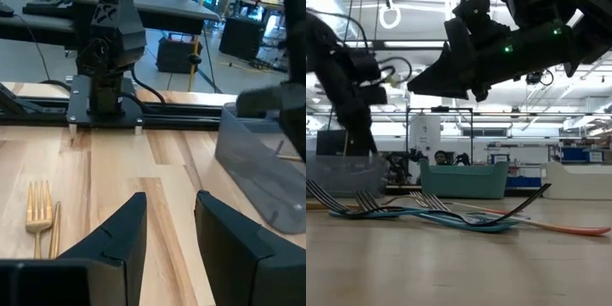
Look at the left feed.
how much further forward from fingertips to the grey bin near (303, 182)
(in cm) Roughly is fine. 16
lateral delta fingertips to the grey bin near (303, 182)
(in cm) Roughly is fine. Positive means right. 15
